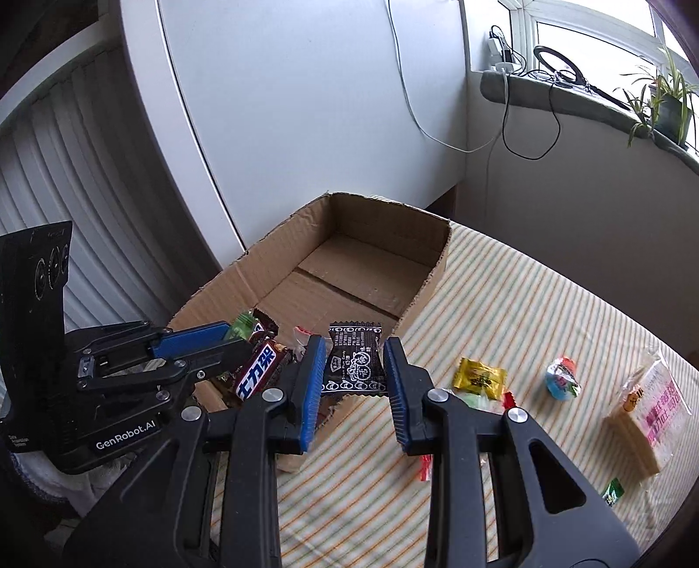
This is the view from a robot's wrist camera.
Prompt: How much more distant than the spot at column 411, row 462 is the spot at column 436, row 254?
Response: Approx. 0.117 m

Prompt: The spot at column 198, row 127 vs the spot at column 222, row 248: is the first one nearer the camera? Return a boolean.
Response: True

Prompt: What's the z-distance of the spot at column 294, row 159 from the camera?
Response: Approx. 0.314 m

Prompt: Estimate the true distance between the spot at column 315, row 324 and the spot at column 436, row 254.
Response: Approx. 0.144 m

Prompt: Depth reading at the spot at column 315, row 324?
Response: Approx. 0.256 m

